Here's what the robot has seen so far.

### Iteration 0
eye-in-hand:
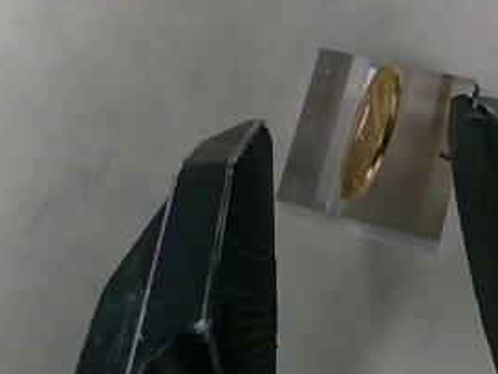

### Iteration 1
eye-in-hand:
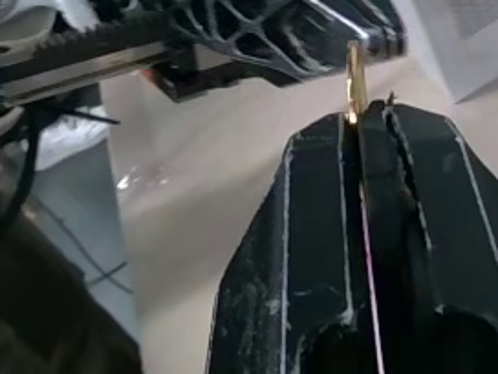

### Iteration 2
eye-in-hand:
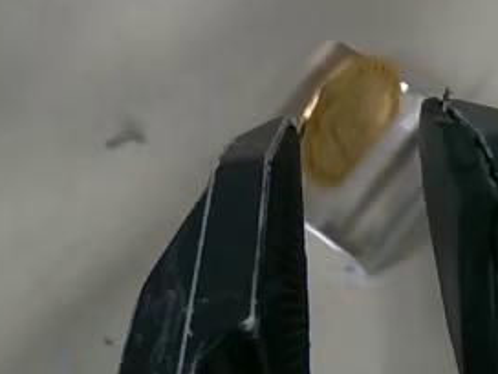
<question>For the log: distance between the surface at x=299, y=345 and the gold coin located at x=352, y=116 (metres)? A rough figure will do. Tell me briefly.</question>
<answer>Somewhere around 0.06 metres.</answer>
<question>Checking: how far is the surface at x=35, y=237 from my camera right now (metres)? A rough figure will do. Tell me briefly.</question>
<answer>I'd say 0.15 metres.</answer>
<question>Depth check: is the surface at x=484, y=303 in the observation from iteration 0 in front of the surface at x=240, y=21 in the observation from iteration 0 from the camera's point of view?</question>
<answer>yes</answer>
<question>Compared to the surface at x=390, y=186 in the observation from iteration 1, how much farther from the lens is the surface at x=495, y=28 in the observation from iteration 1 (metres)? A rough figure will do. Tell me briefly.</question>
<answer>0.27 metres, approximately.</answer>
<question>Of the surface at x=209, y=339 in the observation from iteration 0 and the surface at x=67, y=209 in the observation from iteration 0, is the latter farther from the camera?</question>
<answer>yes</answer>
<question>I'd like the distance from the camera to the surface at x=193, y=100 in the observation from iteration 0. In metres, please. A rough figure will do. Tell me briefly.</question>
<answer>It's about 0.16 metres away.</answer>
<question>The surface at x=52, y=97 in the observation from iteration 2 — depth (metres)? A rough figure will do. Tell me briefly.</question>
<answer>I'd estimate 0.16 metres.</answer>
